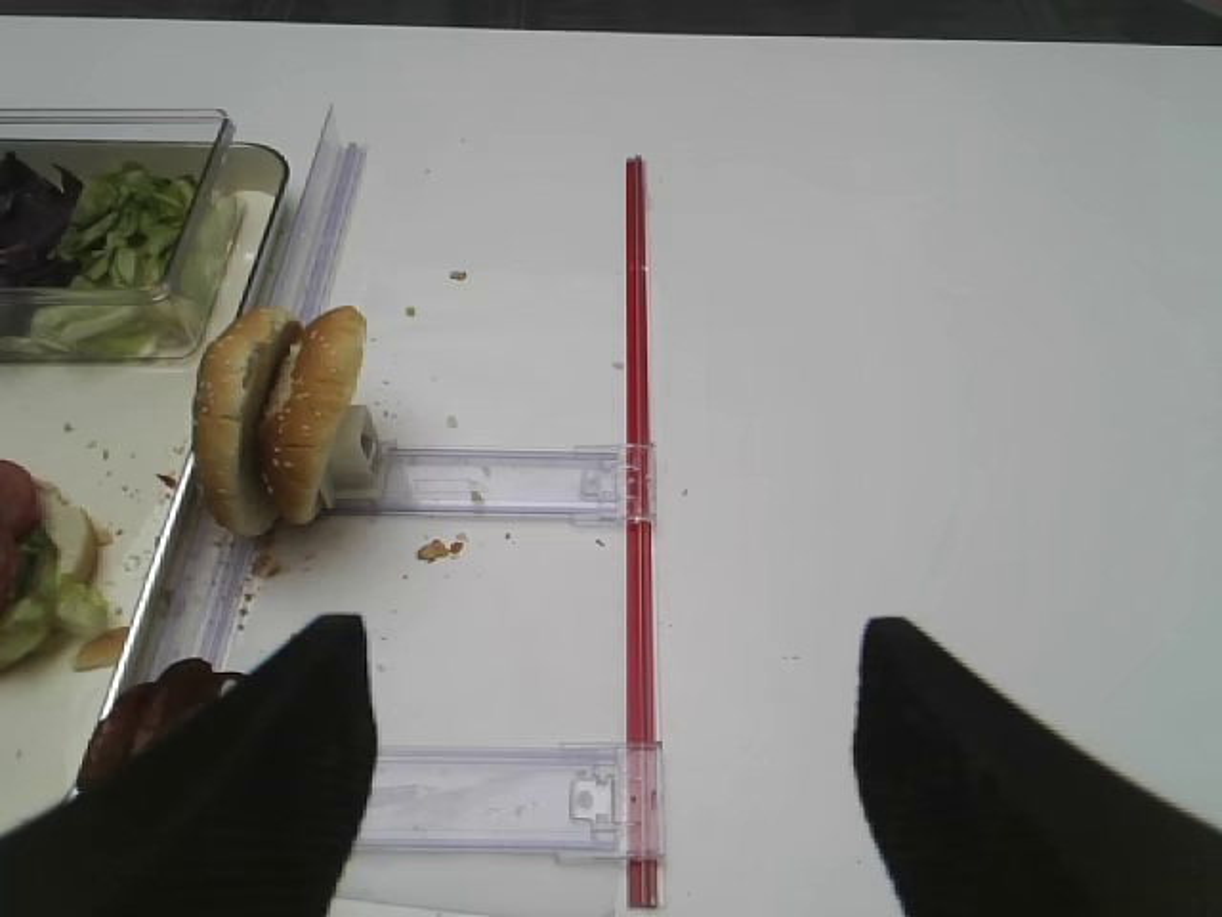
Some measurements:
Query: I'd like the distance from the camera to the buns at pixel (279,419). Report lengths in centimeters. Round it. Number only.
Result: 34
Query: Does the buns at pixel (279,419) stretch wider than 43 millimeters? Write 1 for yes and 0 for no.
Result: 0
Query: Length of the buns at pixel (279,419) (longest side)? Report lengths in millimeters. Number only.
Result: 79
